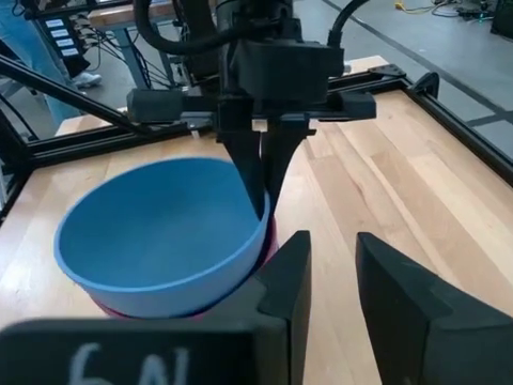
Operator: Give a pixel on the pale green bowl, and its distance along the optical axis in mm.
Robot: pale green bowl not found
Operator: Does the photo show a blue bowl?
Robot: yes
